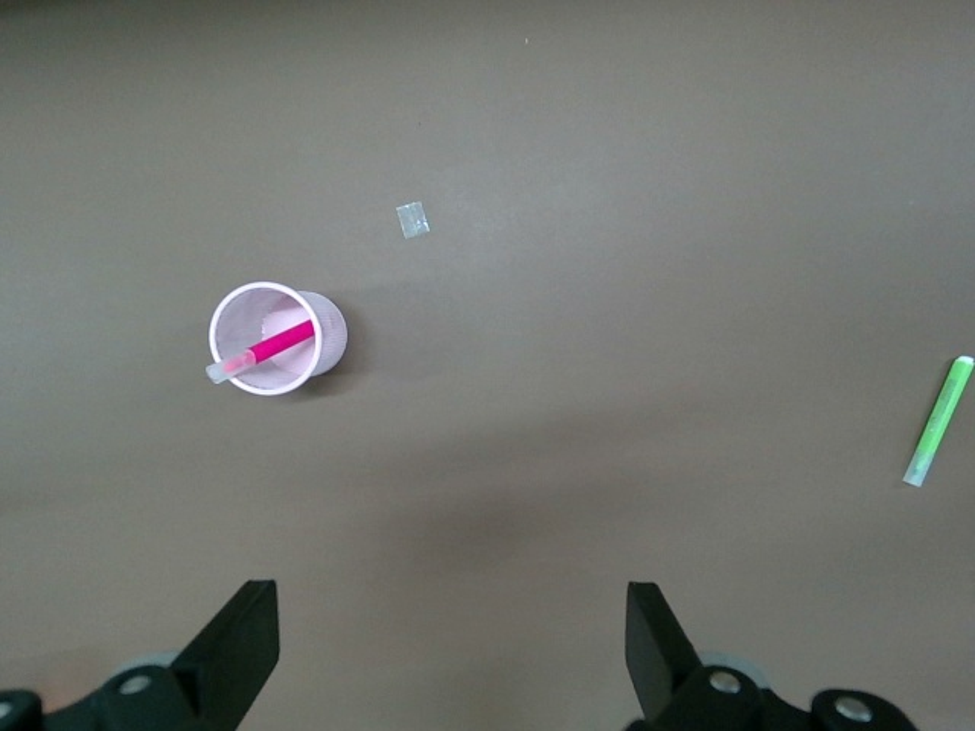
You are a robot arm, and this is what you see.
In the direction the gripper is pointing, how far off is the pink marker in cm?
=> Approximately 29.6 centimeters.
How far laterally do the gripper fingers have to travel to be aligned with the pink marker in cm?
=> From here, 19.2 centimeters to the left.
wrist view, fingers at the pink marker, up or down?
=> Shift up.
